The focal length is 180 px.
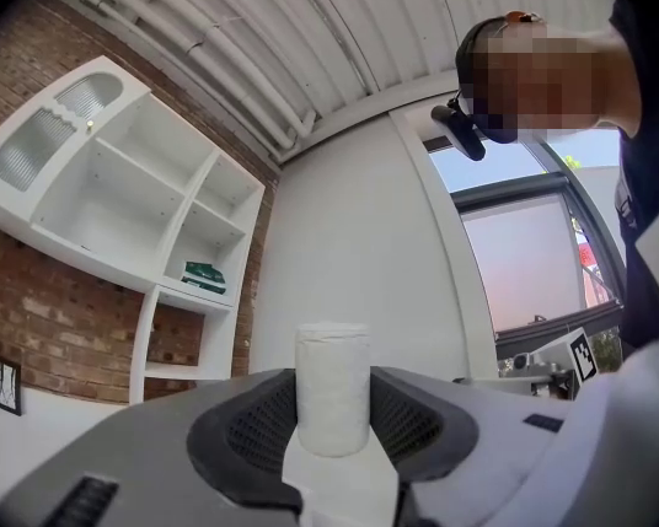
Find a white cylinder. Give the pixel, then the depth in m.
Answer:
[333,388], 0.090 m

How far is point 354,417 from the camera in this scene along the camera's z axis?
8.8cm

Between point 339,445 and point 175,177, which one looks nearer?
point 339,445

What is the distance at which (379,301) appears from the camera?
741 millimetres

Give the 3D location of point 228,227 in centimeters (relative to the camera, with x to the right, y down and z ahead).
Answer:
(-44.5, -16.1, 75.7)

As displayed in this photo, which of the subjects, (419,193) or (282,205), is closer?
(419,193)

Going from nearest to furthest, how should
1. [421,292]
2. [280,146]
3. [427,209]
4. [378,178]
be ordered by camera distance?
[421,292]
[427,209]
[378,178]
[280,146]

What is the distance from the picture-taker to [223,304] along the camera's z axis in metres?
0.62

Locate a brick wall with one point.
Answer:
[48, 342]

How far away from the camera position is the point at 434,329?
0.59 meters

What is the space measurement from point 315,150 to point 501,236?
1.63 m

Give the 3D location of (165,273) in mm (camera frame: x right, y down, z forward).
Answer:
(-688, 32, 632)

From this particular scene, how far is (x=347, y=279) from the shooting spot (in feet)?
2.84

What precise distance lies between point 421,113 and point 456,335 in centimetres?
161.9

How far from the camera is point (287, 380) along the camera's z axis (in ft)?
0.30

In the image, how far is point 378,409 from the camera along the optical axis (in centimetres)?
8.9

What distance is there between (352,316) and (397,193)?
2.205ft

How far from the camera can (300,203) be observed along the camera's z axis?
1335 millimetres

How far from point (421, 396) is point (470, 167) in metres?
1.68
